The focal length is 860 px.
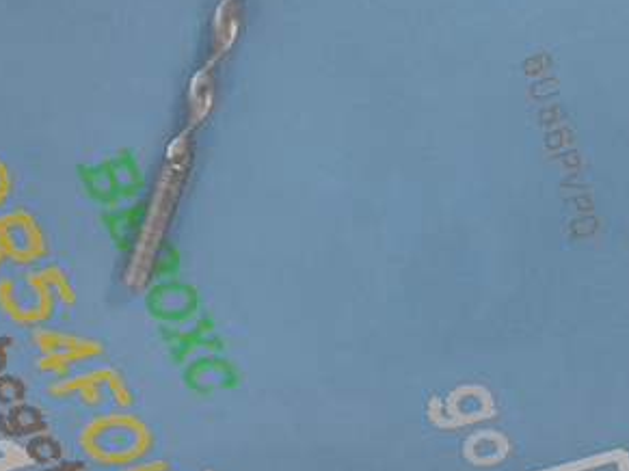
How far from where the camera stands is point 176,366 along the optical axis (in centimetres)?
18.3

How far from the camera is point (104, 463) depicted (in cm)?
19.4

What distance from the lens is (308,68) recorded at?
158 millimetres

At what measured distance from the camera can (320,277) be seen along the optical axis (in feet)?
0.56

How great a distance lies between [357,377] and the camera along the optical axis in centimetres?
17.9

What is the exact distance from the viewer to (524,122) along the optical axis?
155 millimetres

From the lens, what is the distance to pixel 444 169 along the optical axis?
0.527 ft

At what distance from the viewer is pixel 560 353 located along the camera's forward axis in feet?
0.56
